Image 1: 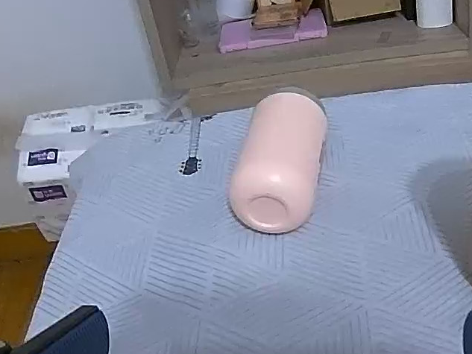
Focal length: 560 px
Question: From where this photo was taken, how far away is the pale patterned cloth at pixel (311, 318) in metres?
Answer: 0.321

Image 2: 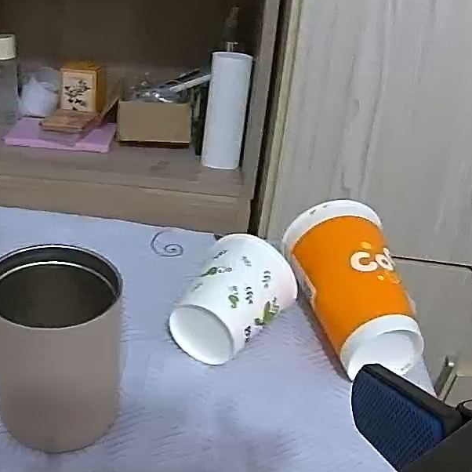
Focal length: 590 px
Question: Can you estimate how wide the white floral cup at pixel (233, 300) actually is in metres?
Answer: 0.058

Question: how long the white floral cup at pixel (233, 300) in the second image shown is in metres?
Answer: 0.097

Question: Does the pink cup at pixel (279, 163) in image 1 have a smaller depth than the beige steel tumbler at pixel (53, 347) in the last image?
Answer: no

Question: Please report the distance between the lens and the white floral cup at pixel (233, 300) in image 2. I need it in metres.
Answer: 0.381

